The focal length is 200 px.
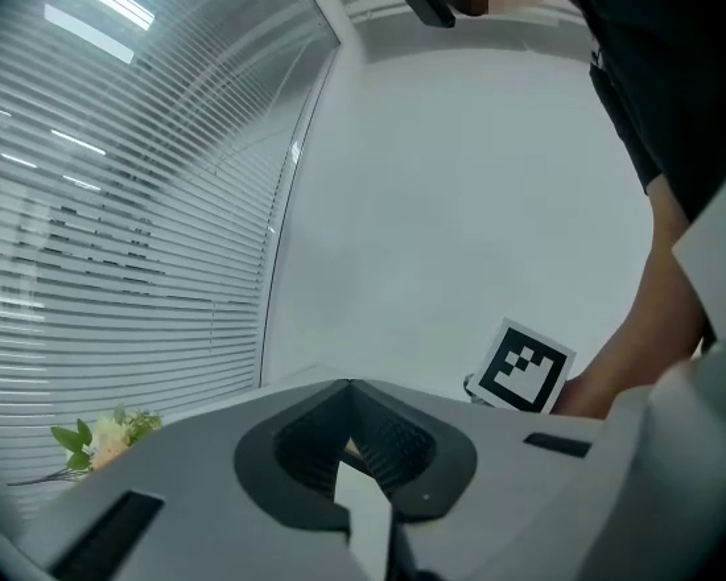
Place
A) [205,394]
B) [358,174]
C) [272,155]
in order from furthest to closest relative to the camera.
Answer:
[358,174], [272,155], [205,394]

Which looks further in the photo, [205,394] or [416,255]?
[416,255]

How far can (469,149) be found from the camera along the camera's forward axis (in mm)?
576

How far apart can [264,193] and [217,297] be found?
33.5cm

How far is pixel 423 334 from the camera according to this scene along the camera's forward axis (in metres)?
0.62

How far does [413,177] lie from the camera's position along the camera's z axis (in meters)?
0.62

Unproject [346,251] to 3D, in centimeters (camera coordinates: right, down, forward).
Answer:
(-5.7, -13.4, 67.3)

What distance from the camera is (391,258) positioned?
0.64 meters

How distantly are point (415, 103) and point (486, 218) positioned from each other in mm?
590

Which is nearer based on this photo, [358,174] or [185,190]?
[185,190]

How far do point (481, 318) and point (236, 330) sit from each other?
0.72 m

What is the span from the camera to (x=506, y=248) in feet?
1.82

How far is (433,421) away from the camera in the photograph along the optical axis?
0.07 m

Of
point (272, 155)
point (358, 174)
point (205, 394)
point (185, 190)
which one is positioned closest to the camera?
point (185, 190)

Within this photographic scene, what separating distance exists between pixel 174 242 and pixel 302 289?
1.403ft

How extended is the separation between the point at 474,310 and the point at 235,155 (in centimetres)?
82.9

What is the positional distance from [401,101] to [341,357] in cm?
107.7

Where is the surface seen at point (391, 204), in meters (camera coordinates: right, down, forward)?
(0.098, -0.293, 0.637)

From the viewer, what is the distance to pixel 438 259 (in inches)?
23.78

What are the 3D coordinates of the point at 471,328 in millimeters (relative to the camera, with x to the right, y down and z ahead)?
(344, 121, 584)

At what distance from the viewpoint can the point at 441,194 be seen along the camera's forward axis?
23.59 inches

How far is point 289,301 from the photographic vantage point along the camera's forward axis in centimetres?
64.6

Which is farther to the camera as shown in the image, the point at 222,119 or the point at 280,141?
the point at 280,141
